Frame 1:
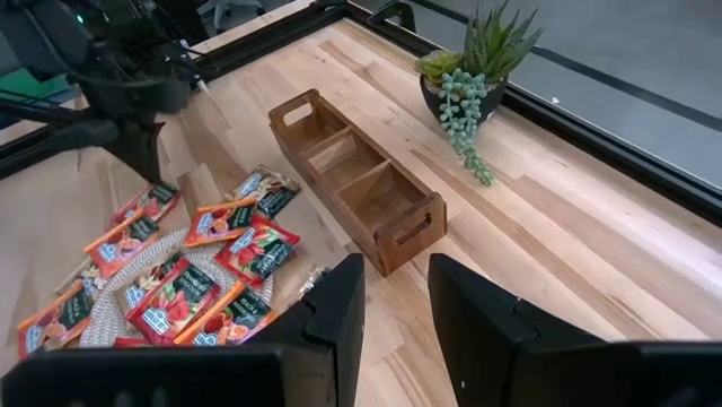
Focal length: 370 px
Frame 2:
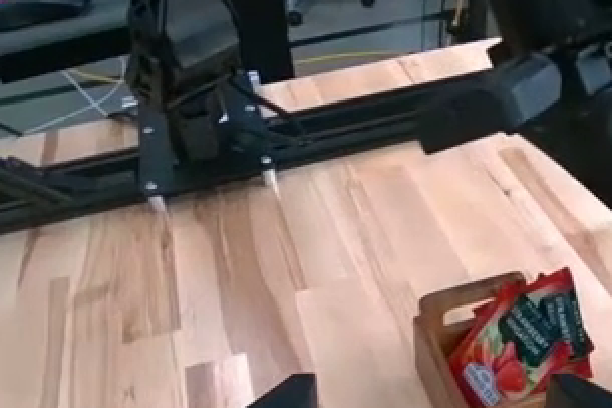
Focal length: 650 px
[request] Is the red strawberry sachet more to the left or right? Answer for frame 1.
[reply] left
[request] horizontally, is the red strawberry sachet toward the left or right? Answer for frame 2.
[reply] right
